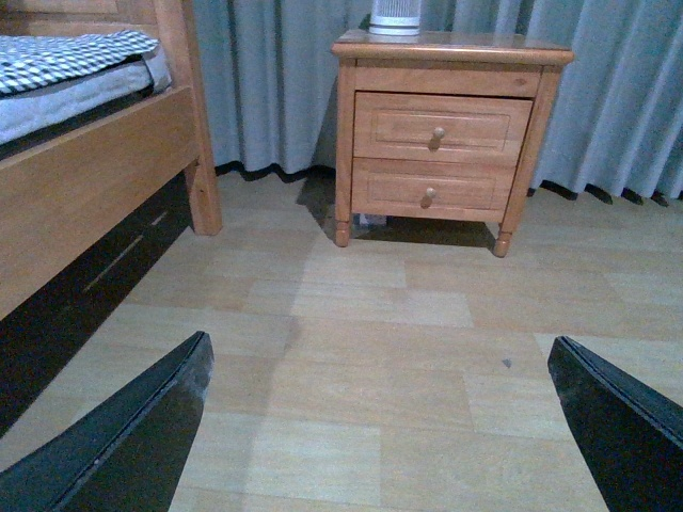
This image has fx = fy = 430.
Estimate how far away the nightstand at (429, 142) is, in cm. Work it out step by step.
True size ≈ 44.2 cm
Edge pixels: (337, 138), (539, 147)
Size in the image = √((539 − 337)² + (147 − 138)²) = 202 px
Depth = focal length × true size / size in the image = 430 × 44.2 / 202 = 94.1 cm
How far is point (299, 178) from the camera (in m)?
1.50
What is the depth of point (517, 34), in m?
1.09
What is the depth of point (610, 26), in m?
1.12
